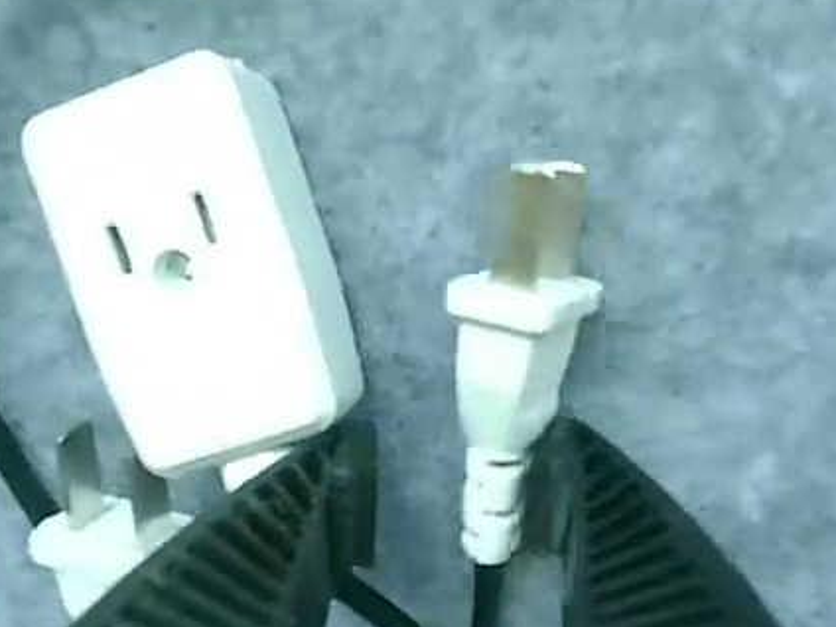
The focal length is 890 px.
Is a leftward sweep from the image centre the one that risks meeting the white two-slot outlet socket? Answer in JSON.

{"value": "yes"}

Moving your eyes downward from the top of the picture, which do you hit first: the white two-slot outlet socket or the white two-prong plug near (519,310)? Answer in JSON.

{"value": "the white two-slot outlet socket"}

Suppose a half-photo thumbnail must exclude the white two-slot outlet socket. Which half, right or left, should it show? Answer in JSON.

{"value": "right"}

